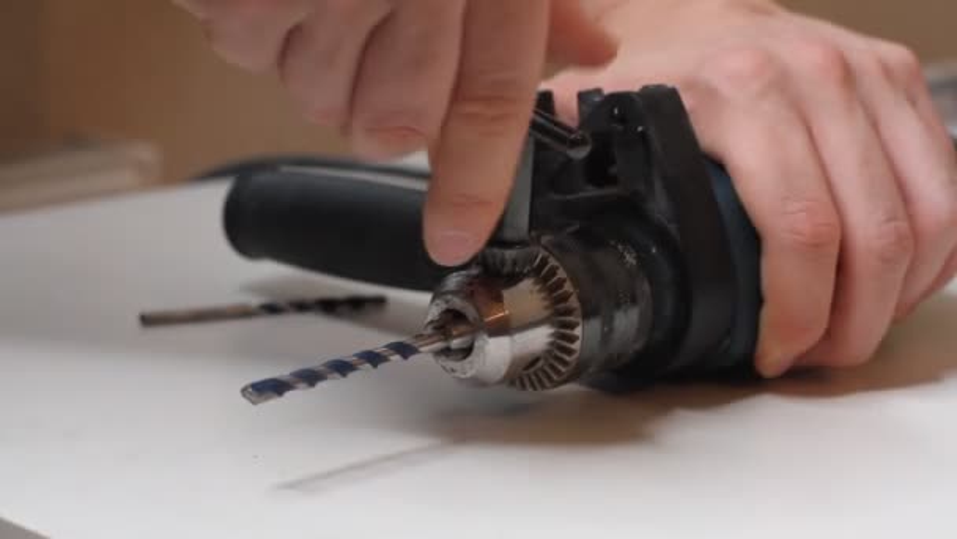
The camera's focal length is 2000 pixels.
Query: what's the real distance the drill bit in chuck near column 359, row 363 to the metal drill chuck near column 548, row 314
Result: about 5.7 cm
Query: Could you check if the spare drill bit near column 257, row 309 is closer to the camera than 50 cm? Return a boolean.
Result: false
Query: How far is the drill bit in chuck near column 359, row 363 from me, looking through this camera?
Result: about 58.6 cm
